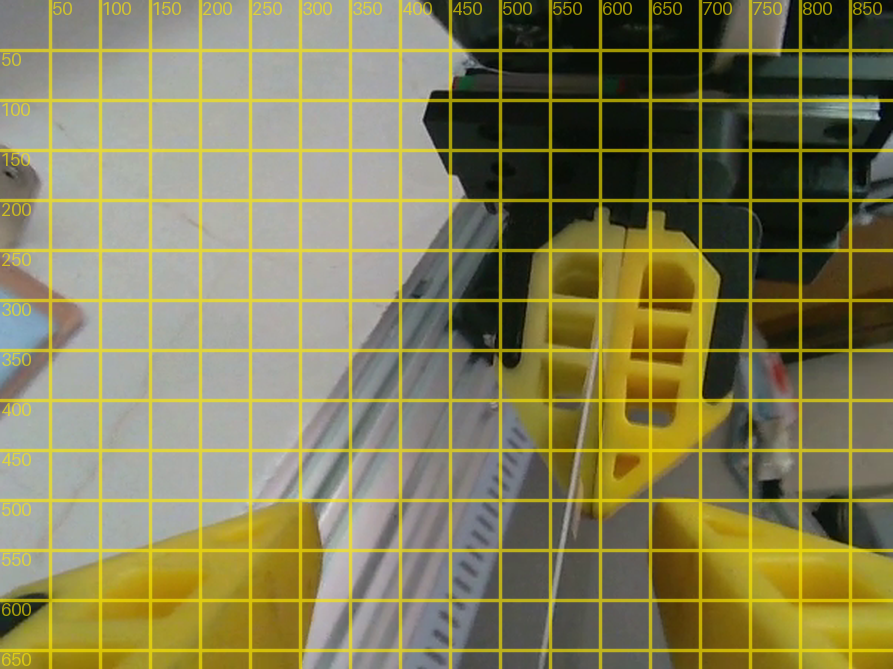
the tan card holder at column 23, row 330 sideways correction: 19.1 cm left
